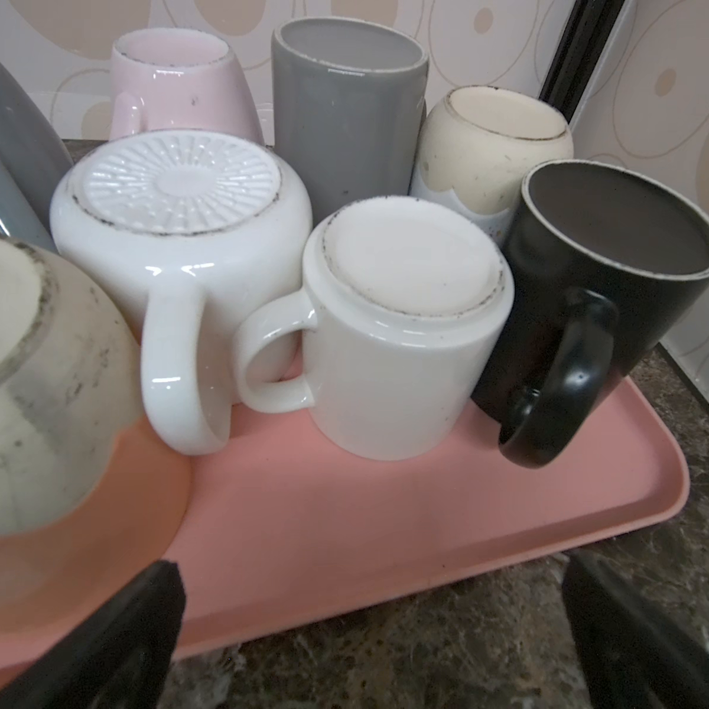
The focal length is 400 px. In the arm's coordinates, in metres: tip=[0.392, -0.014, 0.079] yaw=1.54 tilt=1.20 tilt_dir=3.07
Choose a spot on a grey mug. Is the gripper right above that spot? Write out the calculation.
Grey mug: pixel (348, 67)
Where the gripper would land: (349, 631)
Error right in the image ≈ -0.014 m
Error up in the image ≈ 0.175 m
Image right, in the arm's axes = (cos(yaw), sin(yaw)) = (cos(1.54), sin(1.54)) = (0.031, 1.000)
Image up, in the arm's axes = (-sin(yaw), cos(yaw)) = (-1.000, 0.031)
Move = error right × image right + error up × image up = -0.014 × (0.031, 1.000) + 0.175 × (-1.000, 0.031) = (-0.175, -0.009) m
Target = tip + move = (0.392, -0.014) + (-0.175, -0.009) = (0.217, -0.023) m
Distance to move = √((-0.175)² + (-0.009)²) = 0.175 m
Lined up (within 0.02 m)? 0.175 ≥ 0.02, so no
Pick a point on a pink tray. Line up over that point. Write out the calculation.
Pink tray: pixel (317, 533)
Where the gripper would land: (349, 631)
Error right in the image ≈ -0.014 m
Error up in the image ≈ 0.031 m
Image right, in the arm's axes = (cos(yaw), sin(yaw)) = (cos(1.54), sin(1.54)) = (0.031, 1.000)
Image up, in the arm's axes = (-sin(yaw), cos(yaw)) = (-1.000, 0.031)
Move = error right × image right + error up × image up = -0.014 × (0.031, 1.000) + 0.031 × (-1.000, 0.031) = (-0.031, -0.013) m
Target = tip + move = (0.392, -0.014) + (-0.031, -0.013) = (0.361, -0.027) m
Distance to move = √((-0.031)² + (-0.013)²) = 0.034 m
Lined up to begin with (within 0.02 m)? 0.034 ≥ 0.02, so no
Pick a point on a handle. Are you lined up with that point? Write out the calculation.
Handle: pixel (546, 415)
Where the gripper would land: (349, 631)
Error right in the image ≈ 0.059 m
Error up in the image ≈ 0.047 m
Image right, in the arm's axes = (cos(yaw), sin(yaw)) = (cos(1.54), sin(1.54)) = (0.031, 1.000)
Image up, in the arm's axes = (-sin(yaw), cos(yaw)) = (-1.000, 0.031)
Move = error right × image right + error up × image up = 0.059 × (0.031, 1.000) + 0.047 × (-1.000, 0.031) = (-0.045, 0.060) m
Target = tip + move = (0.392, -0.014) + (-0.045, 0.060) = (0.347, 0.046) m
Distance to move = √((-0.045)² + 0.060²) = 0.075 m
Lined up (within 0.02 m)? 0.075 ≥ 0.02, so no
